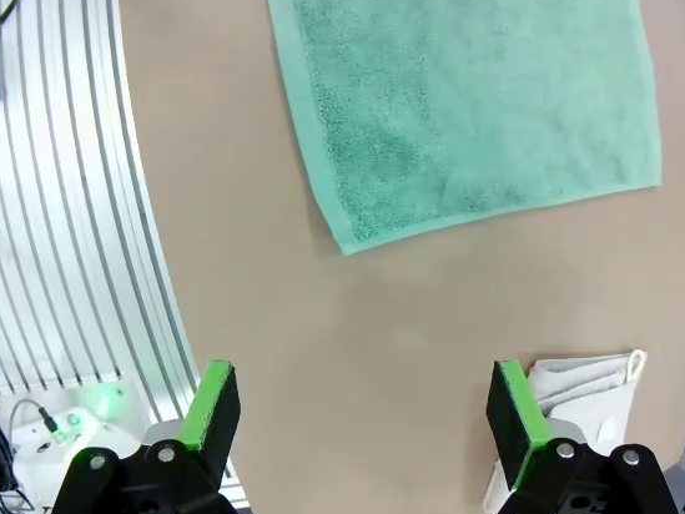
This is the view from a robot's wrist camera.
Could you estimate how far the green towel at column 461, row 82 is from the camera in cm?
32.5
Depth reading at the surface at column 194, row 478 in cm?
9.0
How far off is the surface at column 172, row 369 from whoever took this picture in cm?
49.4
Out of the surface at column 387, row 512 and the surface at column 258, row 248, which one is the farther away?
surface at column 387, row 512
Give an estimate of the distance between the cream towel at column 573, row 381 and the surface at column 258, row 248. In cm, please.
33.3
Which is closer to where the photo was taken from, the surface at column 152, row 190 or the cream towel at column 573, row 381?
surface at column 152, row 190
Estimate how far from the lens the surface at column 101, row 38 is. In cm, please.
39.4
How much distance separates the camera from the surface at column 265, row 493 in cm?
39.4
